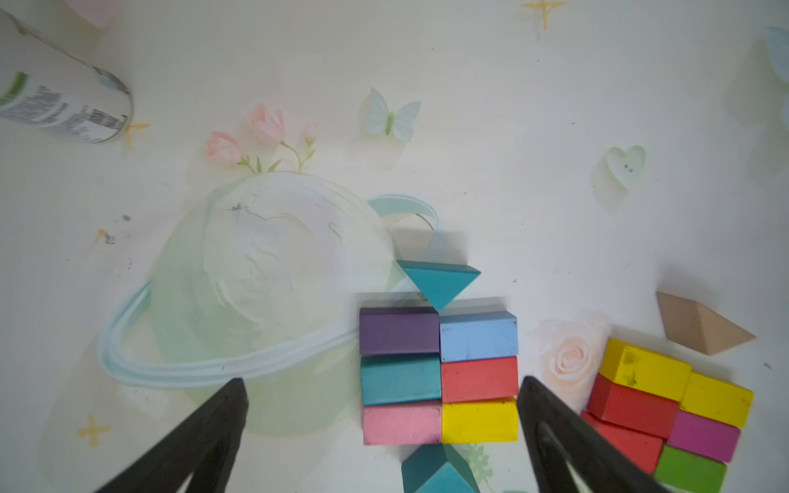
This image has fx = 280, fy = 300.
Query: I need the length of the teal block at column 398, row 378. Roughly is fine. Answer in a sentence.
Result: It's about 0.06m long.
Query: Could you tell me how far apart the green brick at column 688, row 471 and the teal block at column 398, row 378 really are? Roughly is fine. Answer in a sentence.
Result: I'd say 0.25m.
